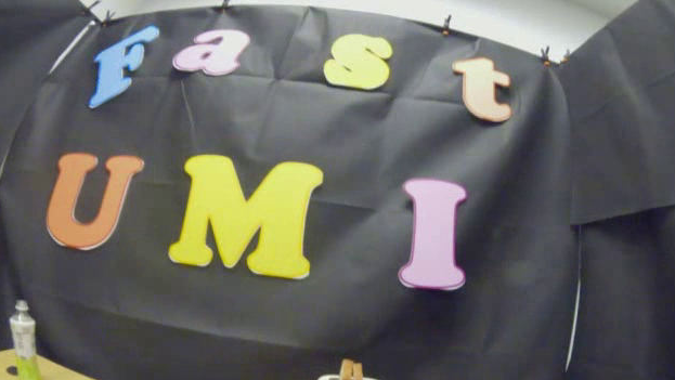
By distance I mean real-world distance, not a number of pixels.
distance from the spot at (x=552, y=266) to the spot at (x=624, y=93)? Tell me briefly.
Approximately 62 centimetres.
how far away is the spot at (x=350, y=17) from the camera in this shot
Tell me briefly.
I'd say 109 centimetres.
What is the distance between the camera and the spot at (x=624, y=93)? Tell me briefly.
That's 69 centimetres.
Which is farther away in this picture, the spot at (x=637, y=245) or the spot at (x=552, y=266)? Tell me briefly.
The spot at (x=552, y=266) is farther.
